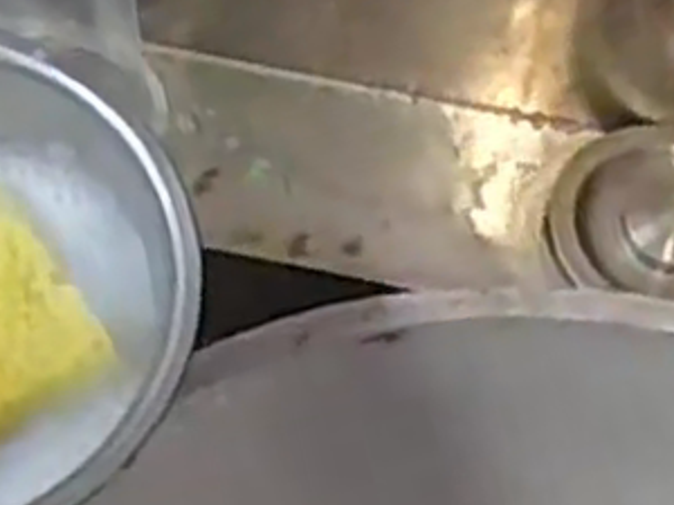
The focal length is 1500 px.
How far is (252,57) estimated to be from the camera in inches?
23.17

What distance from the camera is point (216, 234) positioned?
0.544m

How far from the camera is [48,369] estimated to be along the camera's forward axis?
1.490 feet

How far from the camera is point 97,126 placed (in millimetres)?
483

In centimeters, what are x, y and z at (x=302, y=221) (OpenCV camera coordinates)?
(-1.3, -1.2, 55.3)

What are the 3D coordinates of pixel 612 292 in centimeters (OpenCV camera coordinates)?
(9.7, 1.4, 53.3)

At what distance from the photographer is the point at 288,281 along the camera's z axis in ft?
1.772

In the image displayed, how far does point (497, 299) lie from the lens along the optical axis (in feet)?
1.717

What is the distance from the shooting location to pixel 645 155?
55.6cm

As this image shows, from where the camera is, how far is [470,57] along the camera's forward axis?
59.4 centimetres

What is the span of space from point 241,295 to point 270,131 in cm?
7.4

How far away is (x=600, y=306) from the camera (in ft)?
1.742

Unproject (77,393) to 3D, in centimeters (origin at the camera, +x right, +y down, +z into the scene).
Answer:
(-7.9, 4.3, 45.2)
